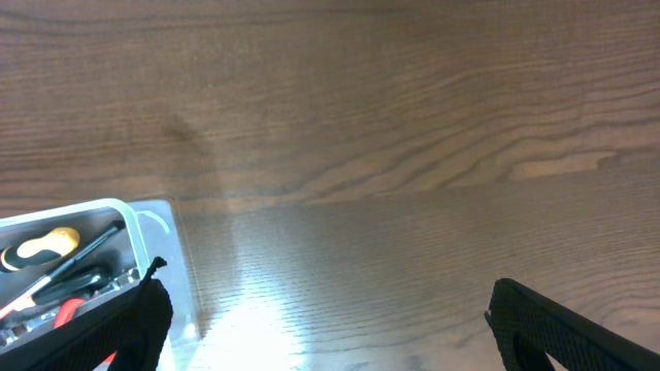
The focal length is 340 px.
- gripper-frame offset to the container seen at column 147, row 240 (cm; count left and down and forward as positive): (+19.0, +12.8, +22.0)
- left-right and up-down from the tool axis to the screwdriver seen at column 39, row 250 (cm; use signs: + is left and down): (+27.4, +11.7)
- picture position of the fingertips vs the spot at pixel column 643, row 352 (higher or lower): higher
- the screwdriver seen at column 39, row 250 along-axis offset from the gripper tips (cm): 18.6
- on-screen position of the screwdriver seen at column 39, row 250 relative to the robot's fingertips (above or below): above
